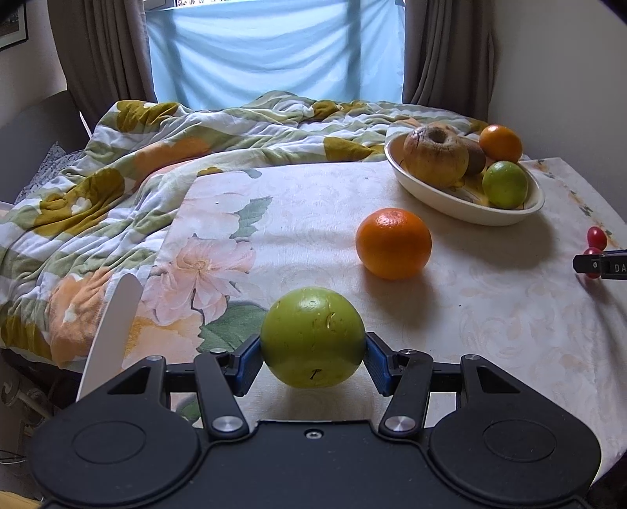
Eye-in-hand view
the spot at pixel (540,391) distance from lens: 5.5 in.
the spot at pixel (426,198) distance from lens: 10.0 in.
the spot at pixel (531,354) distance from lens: 6.3 in.
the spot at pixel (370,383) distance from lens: 6.3 in.
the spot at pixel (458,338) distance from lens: 7.0 in.
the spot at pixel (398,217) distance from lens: 7.8 in.
